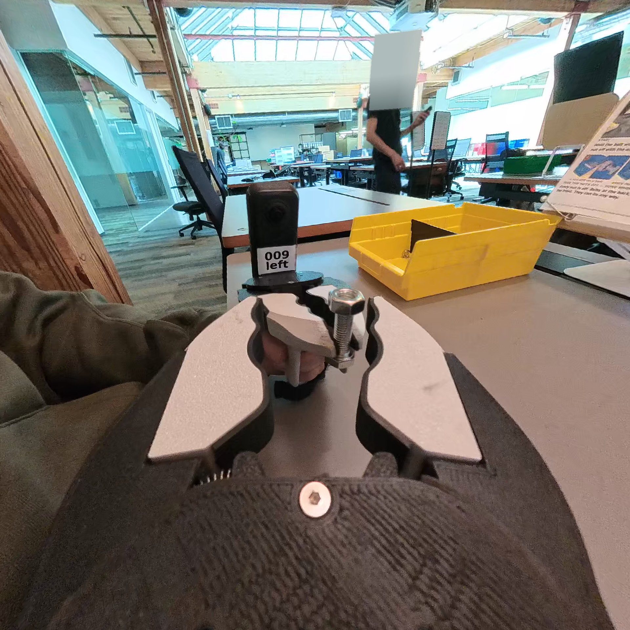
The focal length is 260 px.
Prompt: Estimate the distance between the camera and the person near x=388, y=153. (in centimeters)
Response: 238.8 centimetres

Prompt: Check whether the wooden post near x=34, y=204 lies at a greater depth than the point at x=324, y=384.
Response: yes

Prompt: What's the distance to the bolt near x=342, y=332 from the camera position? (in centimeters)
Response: 13.9 centimetres

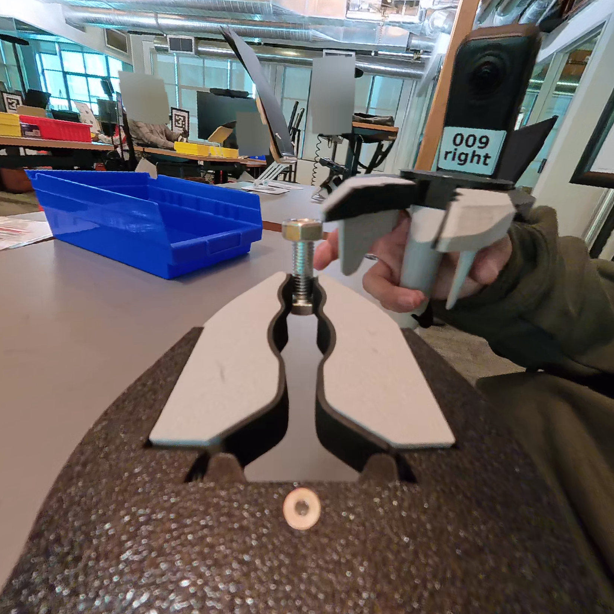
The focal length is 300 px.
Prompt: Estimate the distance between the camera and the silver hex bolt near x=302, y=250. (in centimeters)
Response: 12.2 centimetres

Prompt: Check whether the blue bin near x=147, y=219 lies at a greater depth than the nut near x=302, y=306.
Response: yes

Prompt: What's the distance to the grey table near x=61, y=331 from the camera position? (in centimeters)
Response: 27.8 centimetres

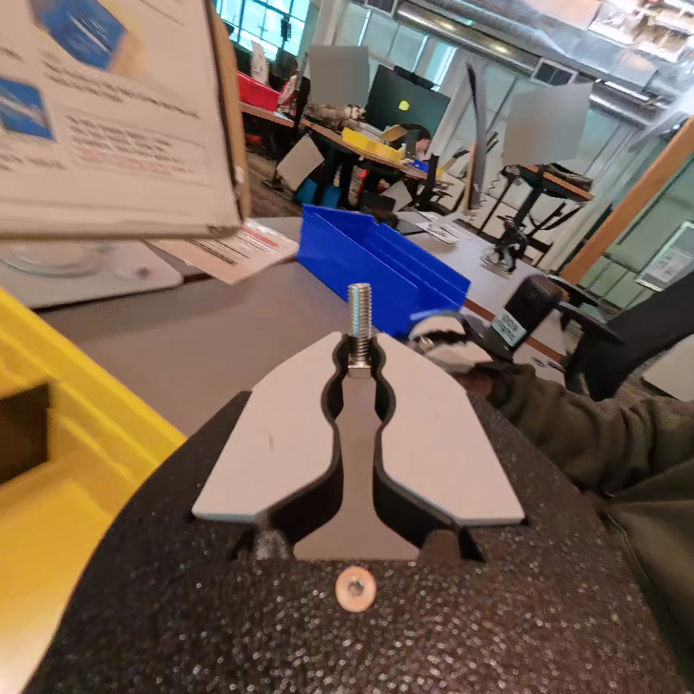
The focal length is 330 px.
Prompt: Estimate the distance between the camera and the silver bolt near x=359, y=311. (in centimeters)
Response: 12.9 centimetres

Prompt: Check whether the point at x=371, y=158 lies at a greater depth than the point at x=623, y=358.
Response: yes

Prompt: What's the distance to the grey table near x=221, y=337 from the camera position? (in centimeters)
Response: 39.7 centimetres

